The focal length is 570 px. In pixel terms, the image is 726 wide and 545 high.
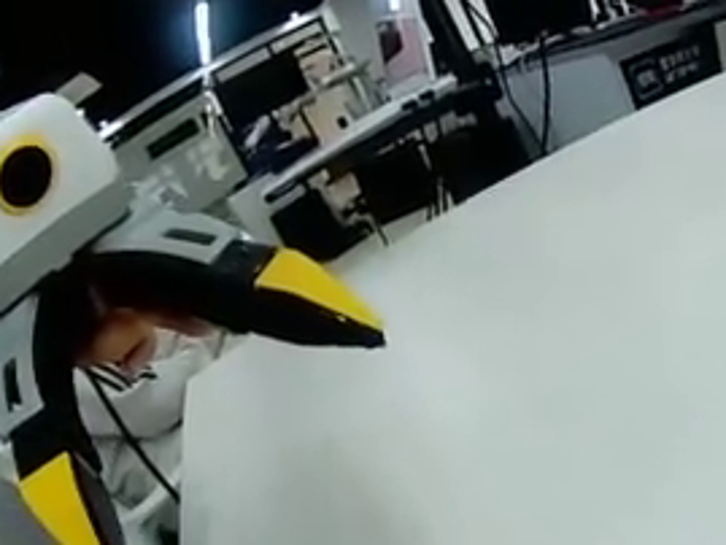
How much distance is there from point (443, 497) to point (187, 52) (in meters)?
5.822

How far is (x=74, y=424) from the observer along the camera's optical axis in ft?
0.536

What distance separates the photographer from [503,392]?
0.250 meters

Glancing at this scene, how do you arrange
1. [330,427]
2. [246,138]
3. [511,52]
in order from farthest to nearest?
1. [246,138]
2. [511,52]
3. [330,427]

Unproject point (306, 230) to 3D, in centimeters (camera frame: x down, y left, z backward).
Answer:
(-28.8, 39.1, -389.7)

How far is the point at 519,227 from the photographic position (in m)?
0.434

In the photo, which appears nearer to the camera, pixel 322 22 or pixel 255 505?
pixel 255 505

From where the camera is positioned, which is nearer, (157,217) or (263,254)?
(263,254)

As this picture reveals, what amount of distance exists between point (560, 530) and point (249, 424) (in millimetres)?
247

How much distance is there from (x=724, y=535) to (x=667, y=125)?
490mm

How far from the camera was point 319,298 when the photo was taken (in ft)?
0.601

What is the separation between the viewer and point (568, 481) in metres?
0.180

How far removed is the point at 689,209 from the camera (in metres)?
0.318

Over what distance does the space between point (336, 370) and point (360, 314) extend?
199 millimetres

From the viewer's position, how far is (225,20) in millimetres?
4980

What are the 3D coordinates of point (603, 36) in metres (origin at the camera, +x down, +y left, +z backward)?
(-0.958, -0.877, -1.963)

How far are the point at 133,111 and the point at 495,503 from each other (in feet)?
18.936

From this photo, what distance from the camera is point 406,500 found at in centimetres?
21.8

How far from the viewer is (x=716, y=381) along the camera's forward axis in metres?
0.180

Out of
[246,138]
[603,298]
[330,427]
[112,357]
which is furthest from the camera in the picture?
[246,138]

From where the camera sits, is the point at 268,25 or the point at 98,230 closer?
the point at 98,230

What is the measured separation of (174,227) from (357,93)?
4787mm

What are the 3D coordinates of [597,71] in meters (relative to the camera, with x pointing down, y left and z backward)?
(-0.781, -0.831, -1.919)
